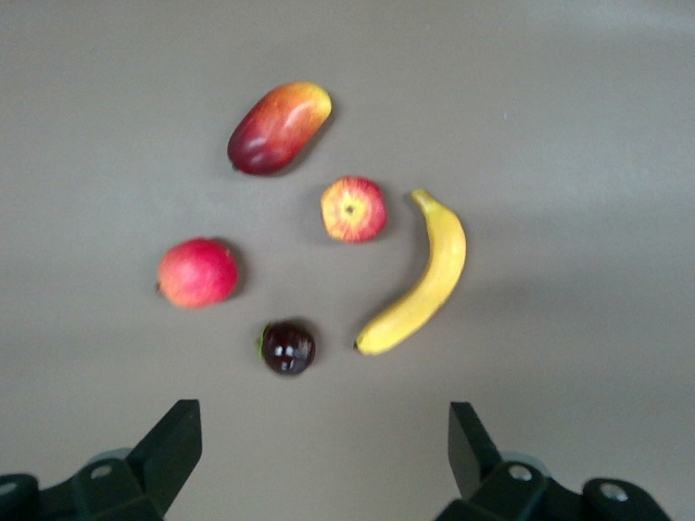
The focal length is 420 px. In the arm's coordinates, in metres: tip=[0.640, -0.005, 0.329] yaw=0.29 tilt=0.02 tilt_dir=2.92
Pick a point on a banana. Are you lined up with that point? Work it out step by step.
Banana: pixel (408, 314)
Where the gripper would land: (348, 296)
Gap right in the picture ≈ 0.067 m
Gap up in the picture ≈ -0.015 m
Picture right, in the arm's axes = (cos(yaw), sin(yaw)) = (cos(0.29), sin(0.29)) = (0.958, 0.286)
Picture up, in the arm's axes = (-sin(yaw), cos(yaw)) = (-0.286, 0.958)
Move = gap right × picture right + gap up × picture up = 0.067 × (0.958, 0.286) + (-0.015) × (-0.286, 0.958) = (0.068, 0.005) m
Target = tip + move = (0.640, -0.005) + (0.068, 0.005) = (0.708, 0.000) m
Distance to move = √(0.068² + 0.005²) = 0.068 m
Lined up (within 0.02 m)? 0.068 ≥ 0.02, so no
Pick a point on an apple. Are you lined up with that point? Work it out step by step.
Apple: pixel (353, 206)
Where the gripper would land: (348, 296)
Gap right in the picture ≈ 0.010 m
Gap up in the picture ≈ 0.100 m
Picture right, in the arm's axes = (cos(yaw), sin(yaw)) = (cos(0.29), sin(0.29)) = (0.958, 0.286)
Picture up, in the arm's axes = (-sin(yaw), cos(yaw)) = (-0.286, 0.958)
Move = gap right × picture right + gap up × picture up = 0.010 × (0.958, 0.286) + 0.100 × (-0.286, 0.958) = (-0.019, 0.099) m
Target = tip + move = (0.640, -0.005) + (-0.019, 0.099) = (0.621, 0.094) m
Distance to move = √((-0.019)² + 0.099²) = 0.101 m
Lined up (within 0.02 m)? 0.101 ≥ 0.02, so no
